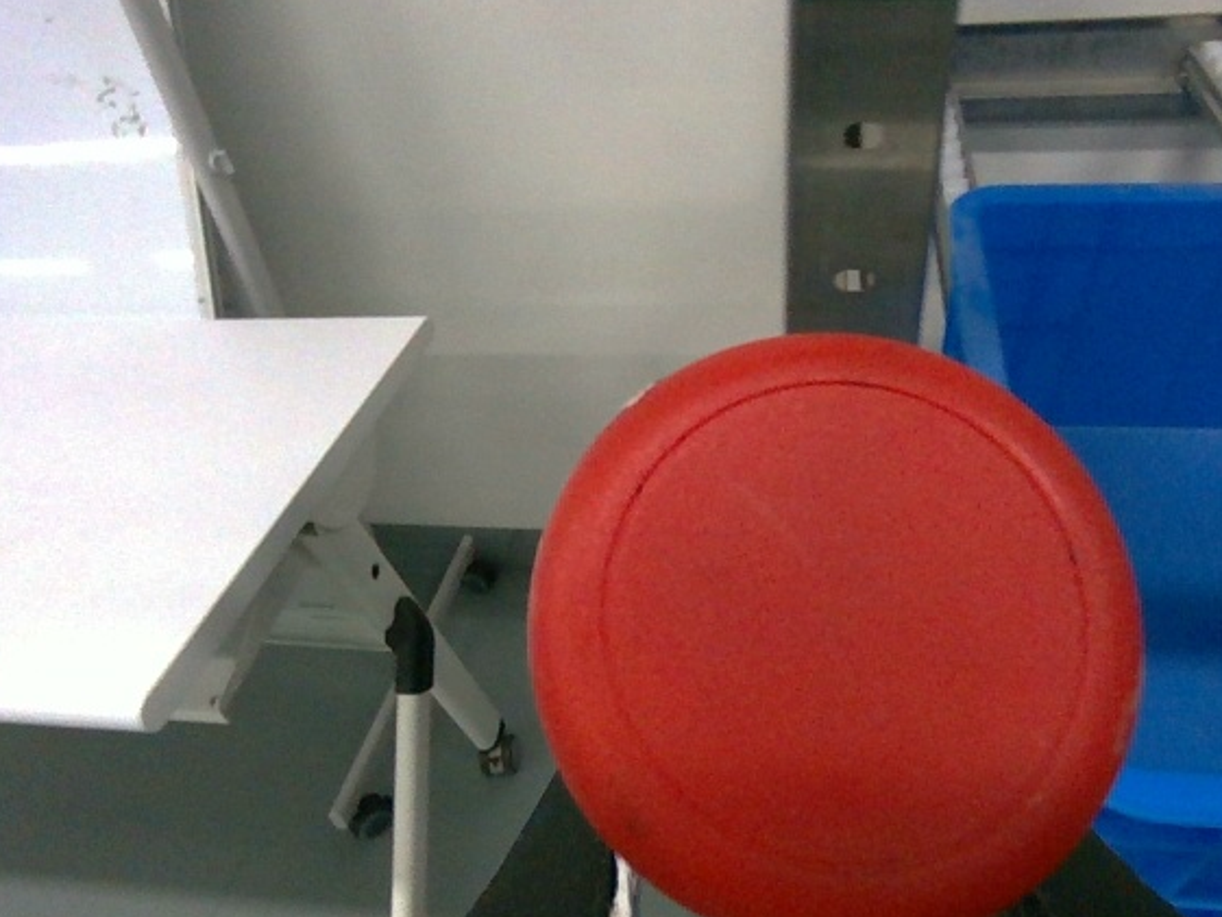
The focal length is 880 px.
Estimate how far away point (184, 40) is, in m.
0.883
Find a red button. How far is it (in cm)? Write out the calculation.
Pixel: (837, 641)
Edges: (530, 642), (1142, 642)
Apparent size = 1142 - 530 = 612 px
True size ≈ 4.4 cm
Distance from the camera = focal length * true size / apparent size = 880 * 4.4 / 612 = 6.3 cm
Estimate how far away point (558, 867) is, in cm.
6.9
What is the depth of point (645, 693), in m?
0.061
